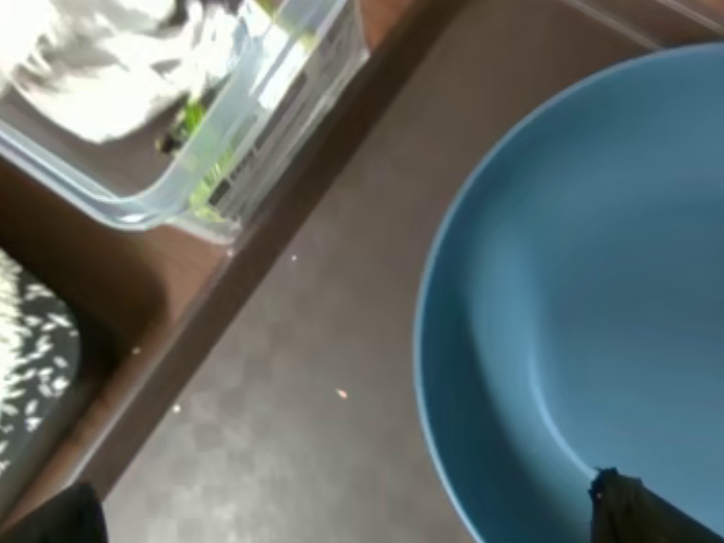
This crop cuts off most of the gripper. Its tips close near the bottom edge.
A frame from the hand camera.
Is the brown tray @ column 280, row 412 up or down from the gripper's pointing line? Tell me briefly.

The gripper should go down.

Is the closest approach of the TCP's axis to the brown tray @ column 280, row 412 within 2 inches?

no

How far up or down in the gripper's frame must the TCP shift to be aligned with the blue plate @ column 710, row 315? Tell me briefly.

Shift 1.6 inches down.

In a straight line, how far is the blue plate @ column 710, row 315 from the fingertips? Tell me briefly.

I'd put it at 8.4 inches.

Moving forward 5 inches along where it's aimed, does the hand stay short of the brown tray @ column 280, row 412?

yes

